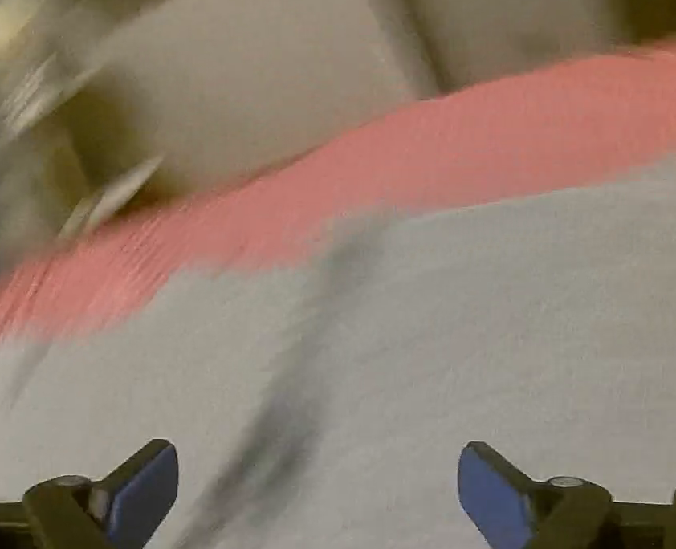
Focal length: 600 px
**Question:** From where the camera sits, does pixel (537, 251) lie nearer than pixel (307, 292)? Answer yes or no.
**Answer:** yes

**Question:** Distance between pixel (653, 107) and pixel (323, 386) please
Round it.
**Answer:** around 0.32 metres

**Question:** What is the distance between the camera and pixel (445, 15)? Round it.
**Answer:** around 1.28 metres

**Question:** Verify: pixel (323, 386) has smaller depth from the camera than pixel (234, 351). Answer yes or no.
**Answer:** yes

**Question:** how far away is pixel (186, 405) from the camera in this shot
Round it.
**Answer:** around 0.35 metres

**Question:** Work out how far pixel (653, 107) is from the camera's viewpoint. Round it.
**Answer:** around 0.39 metres

